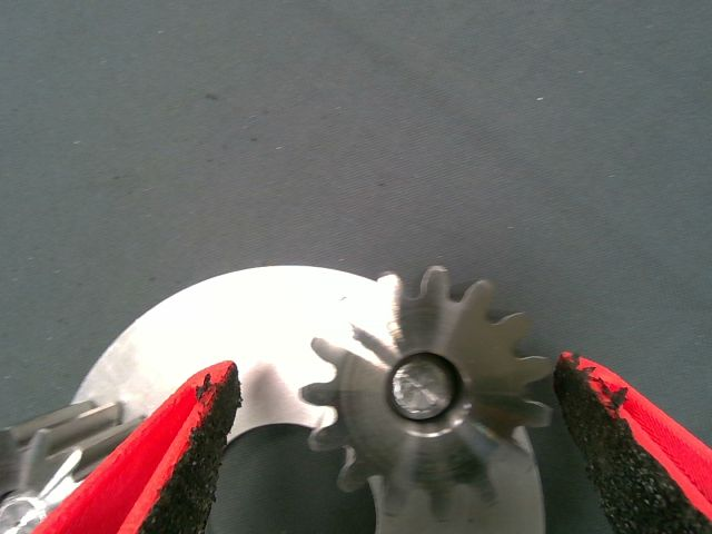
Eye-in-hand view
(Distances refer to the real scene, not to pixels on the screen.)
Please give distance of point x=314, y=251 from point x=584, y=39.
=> 105 mm
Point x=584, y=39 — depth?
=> 130 mm
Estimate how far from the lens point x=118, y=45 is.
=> 134 mm
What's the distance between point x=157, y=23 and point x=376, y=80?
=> 72 mm
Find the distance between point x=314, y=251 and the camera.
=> 125 mm
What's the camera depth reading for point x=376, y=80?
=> 131 mm
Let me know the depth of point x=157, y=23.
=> 134 mm
